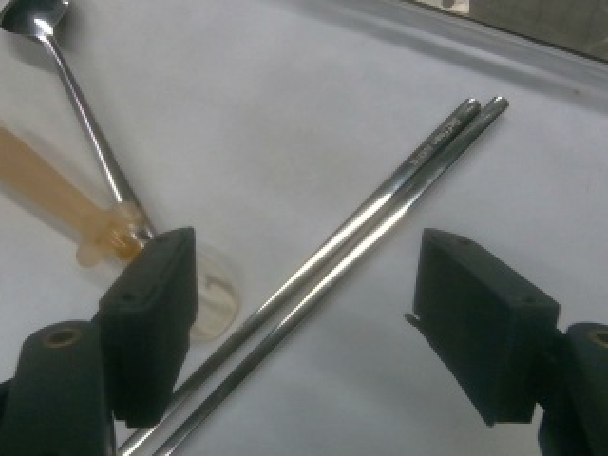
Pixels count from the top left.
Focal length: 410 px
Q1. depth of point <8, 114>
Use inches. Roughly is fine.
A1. 7 in

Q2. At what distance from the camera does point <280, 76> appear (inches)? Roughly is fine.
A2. 7 in

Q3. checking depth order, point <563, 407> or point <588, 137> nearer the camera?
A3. point <563, 407>

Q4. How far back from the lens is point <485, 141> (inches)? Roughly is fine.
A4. 7 in

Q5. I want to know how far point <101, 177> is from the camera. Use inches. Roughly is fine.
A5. 6 in

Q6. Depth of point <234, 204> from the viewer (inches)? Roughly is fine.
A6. 6 in

